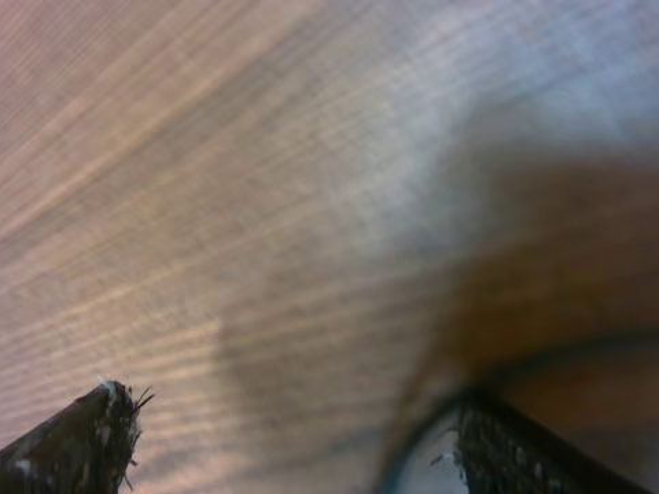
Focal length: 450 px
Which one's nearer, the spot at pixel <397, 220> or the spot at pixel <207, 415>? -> the spot at pixel <397, 220>
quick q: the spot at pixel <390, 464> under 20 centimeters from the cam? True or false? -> true
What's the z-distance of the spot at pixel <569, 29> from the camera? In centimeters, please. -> 8.5 centimeters
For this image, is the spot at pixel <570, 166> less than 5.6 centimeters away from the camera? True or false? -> false
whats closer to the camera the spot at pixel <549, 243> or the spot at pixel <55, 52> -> the spot at pixel <549, 243>
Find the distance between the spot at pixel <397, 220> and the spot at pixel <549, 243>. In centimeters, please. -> 3.1 centimeters
